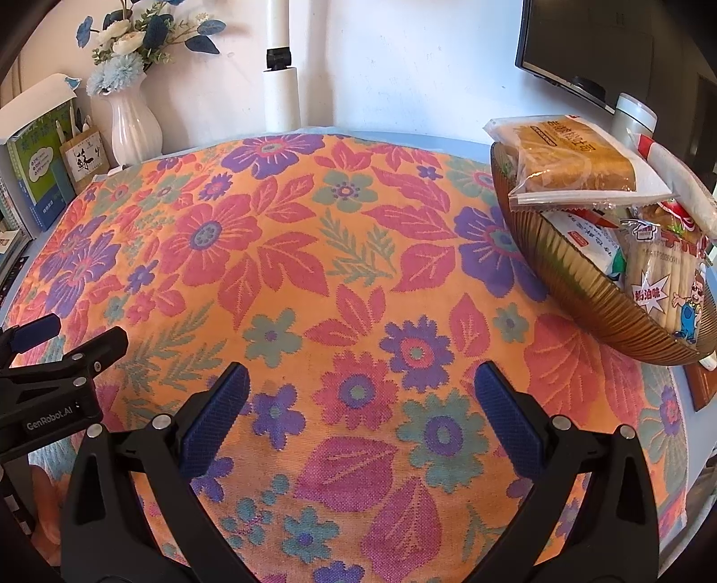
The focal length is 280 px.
From this vantage point, how far off is the wrapped bread slice at [578, 166], in millimeters? Leave out the unit.
=> 92
whether the spot at [371, 188] is farther from the viewer than the spot at [158, 270]
=> Yes
Depth of the spot at [292, 150] from the viewer, in millimeters? Leave out the unit.
=> 266
